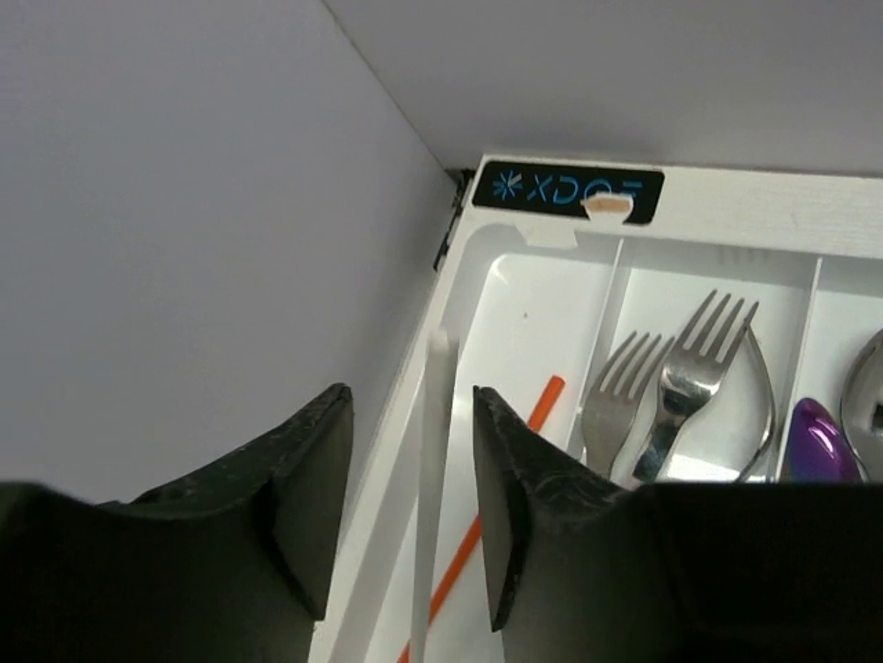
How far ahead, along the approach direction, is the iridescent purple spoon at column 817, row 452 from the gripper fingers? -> Close to 1.8 centimetres.
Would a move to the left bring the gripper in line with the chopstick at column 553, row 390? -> no
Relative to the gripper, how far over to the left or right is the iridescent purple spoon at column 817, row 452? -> Something like 15.8 centimetres to the right.
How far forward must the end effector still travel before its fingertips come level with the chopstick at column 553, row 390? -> Around 7.5 centimetres to go.
